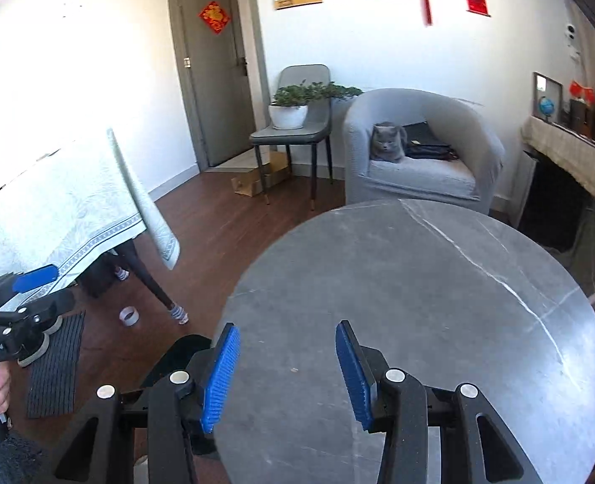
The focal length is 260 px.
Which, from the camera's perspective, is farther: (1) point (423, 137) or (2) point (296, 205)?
(2) point (296, 205)

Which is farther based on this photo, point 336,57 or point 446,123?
point 336,57

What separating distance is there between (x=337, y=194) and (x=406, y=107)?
0.692 metres

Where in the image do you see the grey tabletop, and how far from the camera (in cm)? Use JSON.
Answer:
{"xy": [435, 313], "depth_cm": 21.3}

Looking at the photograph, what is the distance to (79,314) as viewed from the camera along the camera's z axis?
89.5 centimetres

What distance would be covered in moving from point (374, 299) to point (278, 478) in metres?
0.178

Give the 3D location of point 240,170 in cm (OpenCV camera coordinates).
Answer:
(-48.9, -63.5, 216.6)

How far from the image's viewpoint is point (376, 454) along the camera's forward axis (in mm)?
121

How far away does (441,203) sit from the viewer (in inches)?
15.00

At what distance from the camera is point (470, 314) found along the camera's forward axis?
205 mm

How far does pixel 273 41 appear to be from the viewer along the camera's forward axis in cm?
134.9

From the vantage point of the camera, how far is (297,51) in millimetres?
1340

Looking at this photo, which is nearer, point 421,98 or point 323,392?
point 323,392

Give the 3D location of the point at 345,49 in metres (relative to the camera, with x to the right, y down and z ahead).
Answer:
(0.301, -1.178, 1.231)

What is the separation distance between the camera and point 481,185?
2.762 feet

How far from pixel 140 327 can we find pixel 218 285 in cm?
37.7

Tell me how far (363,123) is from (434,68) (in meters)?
0.758

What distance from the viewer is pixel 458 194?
0.904 meters
